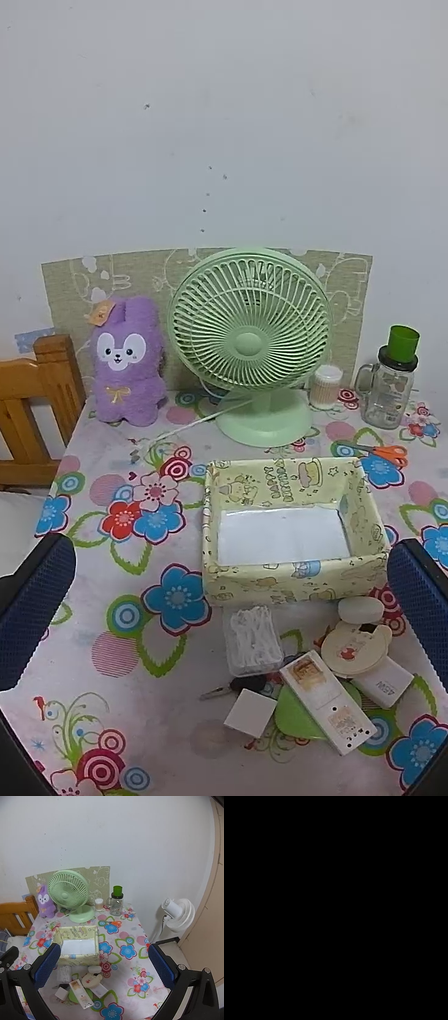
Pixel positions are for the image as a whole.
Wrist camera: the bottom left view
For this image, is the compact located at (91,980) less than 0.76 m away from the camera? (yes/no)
yes
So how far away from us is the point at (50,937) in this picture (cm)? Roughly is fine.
50 cm
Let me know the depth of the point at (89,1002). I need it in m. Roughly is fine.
0.25 m
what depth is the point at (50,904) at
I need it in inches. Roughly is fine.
24 in
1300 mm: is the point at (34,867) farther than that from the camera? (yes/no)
no
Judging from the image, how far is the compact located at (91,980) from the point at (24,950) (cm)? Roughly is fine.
42 cm
